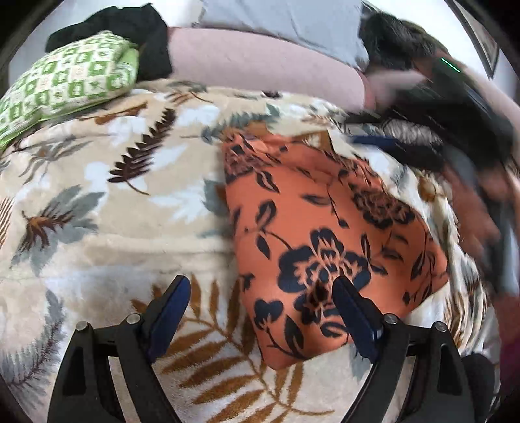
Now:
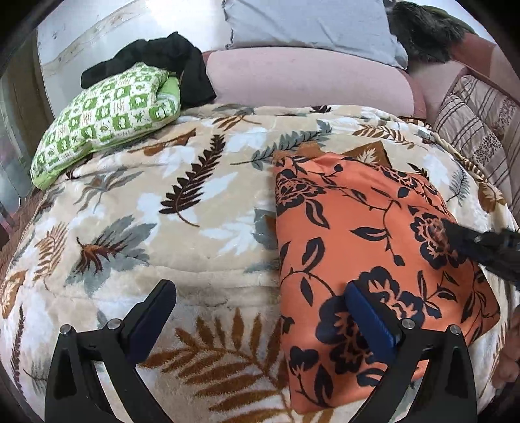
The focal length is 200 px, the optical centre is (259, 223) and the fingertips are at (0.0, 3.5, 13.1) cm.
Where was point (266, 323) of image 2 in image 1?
[222, 288]
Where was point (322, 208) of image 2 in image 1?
[272, 177]
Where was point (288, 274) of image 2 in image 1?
[242, 232]
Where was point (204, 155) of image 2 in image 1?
[155, 126]
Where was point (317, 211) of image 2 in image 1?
[267, 179]
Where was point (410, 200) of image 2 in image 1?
[351, 180]
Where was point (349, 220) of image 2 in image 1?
[297, 188]
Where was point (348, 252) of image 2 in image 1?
[298, 213]
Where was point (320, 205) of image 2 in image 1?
[270, 174]
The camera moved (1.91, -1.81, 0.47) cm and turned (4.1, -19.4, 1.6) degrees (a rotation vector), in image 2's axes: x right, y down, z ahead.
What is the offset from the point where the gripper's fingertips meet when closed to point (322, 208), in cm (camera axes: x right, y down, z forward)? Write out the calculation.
Same point in image 1: (272, 177)
Lens distortion: too large to triangulate
Depth ~ 16.5 cm
Right of the camera ~ 5.4 cm
Down from the camera ~ -1.3 cm
Offset = (right, down, depth) - fingertips = (5.4, -1.3, 16.5) - (0.0, 3.5, 13.1) = (5.4, -4.8, 3.4) cm
Would the fingertips close on that exact spot? no
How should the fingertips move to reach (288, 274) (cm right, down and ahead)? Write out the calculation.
Same point in image 1: (242, 232)
Lens distortion: small
With the camera's turn undone = (242, 232) rotated by (-4.1, 19.4, -1.6) degrees = (311, 247)
Shift in y = 247 - 274 = -27 px
Pixels from centre = 247 - 223 = 24 px
Depth = (focal length * move down - pixels from centre * move ahead) / shift = (200 * (-1.81) - 24 * 0.47) / (-27) = (-362 - 11.28) / (-27) = -373.28 / (-27) = 13.8 cm
Right of the camera = (x - centre x) * depth / focal length = (288 - 259) * 13.8 / 200 = 2.0 cm
Down from the camera = (y - centre y) * depth / focal length = (274 - 223) * 13.8 / 200 = 3.5 cm
Offset = (right, down, depth) - fingertips = (2.0, 3.5, 13.8) - (0.0, 3.5, 13.1) = (2.0, 0.0, 0.7) cm
Would the fingertips close on that exact spot? maybe
